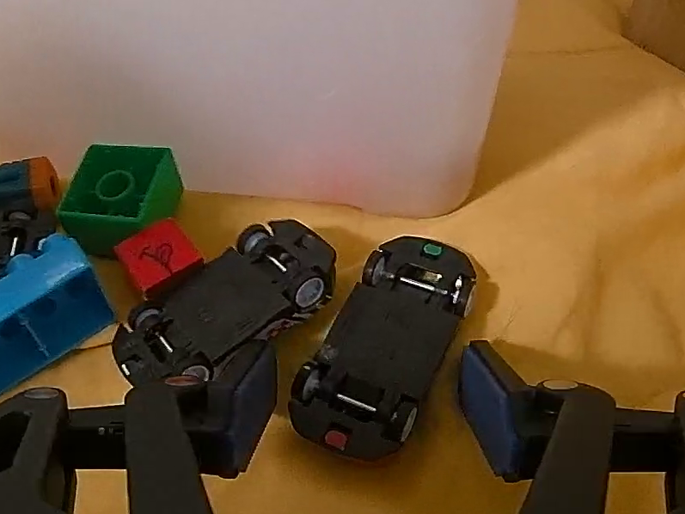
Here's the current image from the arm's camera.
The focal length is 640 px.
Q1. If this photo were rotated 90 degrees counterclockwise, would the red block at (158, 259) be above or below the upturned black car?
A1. Below.

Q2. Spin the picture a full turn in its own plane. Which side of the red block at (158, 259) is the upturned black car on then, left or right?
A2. Right.

